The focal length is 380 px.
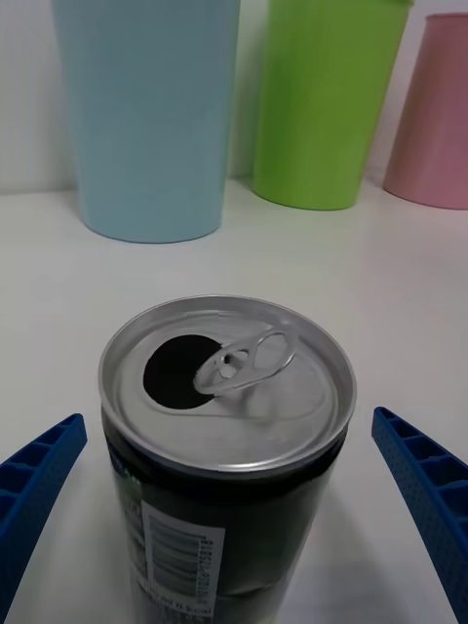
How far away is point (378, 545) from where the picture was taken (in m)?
0.151

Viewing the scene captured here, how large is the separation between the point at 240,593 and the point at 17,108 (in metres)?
0.507

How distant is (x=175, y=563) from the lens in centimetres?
7.8

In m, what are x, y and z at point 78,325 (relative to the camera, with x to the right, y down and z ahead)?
(-0.103, 0.007, 0.257)

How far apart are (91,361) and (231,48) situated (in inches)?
11.40

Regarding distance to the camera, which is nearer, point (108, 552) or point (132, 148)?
point (108, 552)

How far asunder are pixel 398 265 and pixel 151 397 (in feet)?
1.151

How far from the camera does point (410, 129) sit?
54.8 cm

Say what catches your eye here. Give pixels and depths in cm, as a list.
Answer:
- can (227, 439): 6.8 cm

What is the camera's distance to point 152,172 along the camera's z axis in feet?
1.104

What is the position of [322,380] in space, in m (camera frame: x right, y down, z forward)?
(0.019, 0.014, 0.082)

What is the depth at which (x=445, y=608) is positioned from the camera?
0.445ft

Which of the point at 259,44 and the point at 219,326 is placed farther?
the point at 259,44

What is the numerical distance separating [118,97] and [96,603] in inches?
12.67

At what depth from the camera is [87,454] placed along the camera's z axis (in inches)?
6.87

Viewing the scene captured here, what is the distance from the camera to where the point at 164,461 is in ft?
0.211

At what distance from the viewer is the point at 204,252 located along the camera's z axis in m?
0.367

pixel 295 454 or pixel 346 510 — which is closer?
pixel 295 454
